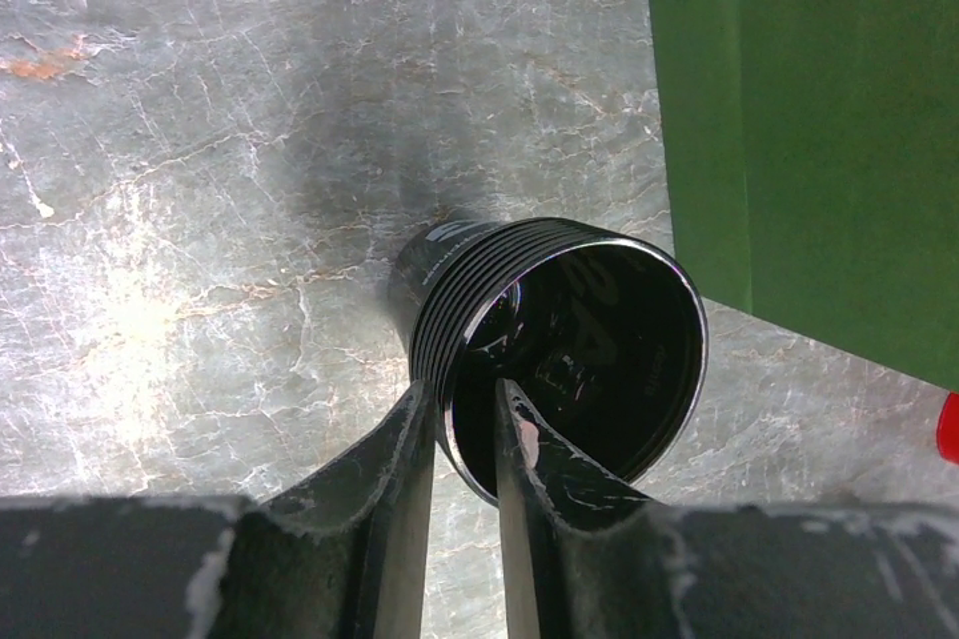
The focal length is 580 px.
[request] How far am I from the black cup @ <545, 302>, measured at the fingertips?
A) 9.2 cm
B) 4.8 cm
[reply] A
